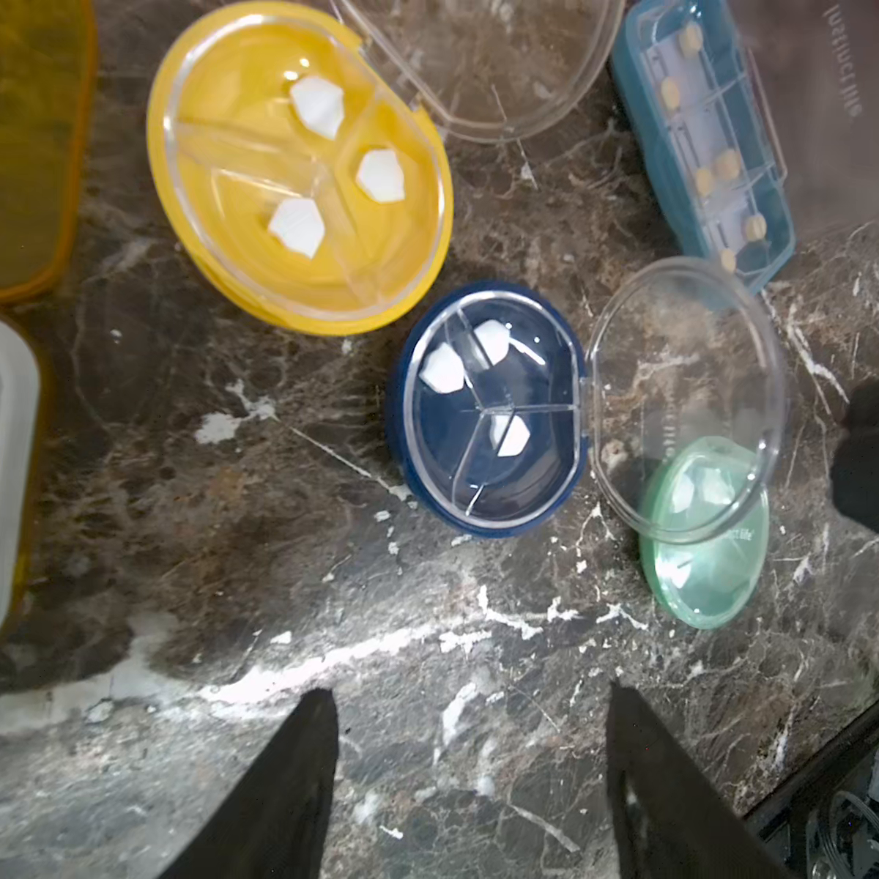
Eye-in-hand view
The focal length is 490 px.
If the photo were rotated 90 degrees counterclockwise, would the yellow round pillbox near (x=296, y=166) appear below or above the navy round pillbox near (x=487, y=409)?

below

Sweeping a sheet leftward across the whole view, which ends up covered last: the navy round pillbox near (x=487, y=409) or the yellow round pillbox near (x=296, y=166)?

the yellow round pillbox

